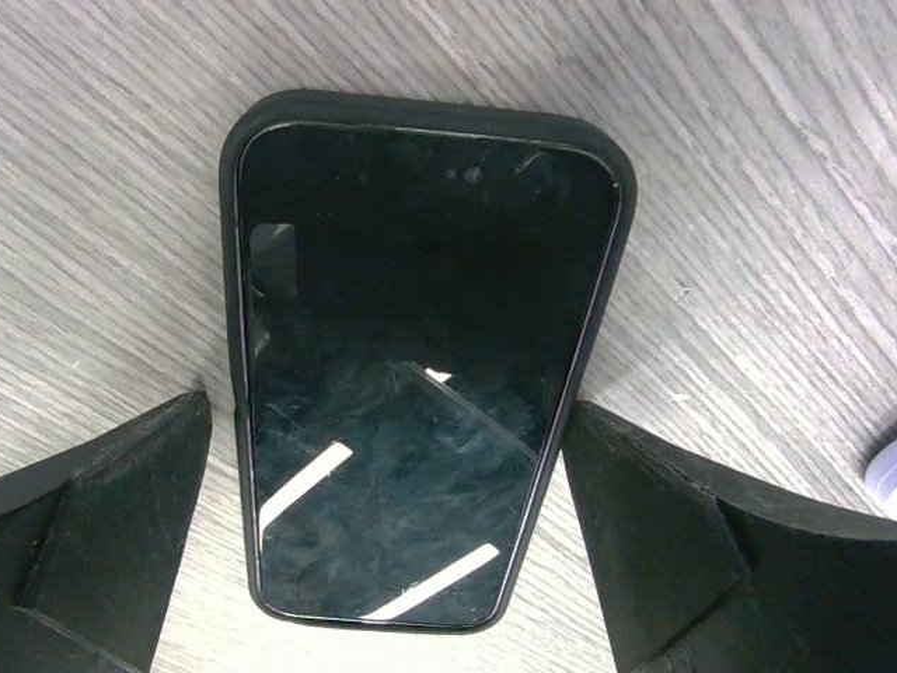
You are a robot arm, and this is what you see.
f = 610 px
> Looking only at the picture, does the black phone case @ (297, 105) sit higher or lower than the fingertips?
In the picture, the black phone case @ (297, 105) appears higher than the fingertips.
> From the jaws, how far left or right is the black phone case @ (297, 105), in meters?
Roughly 0.014 meters to the left for the black phone case @ (297, 105).
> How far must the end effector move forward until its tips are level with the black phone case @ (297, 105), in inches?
Roughly 0.7 inches.
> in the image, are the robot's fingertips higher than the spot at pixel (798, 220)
No.
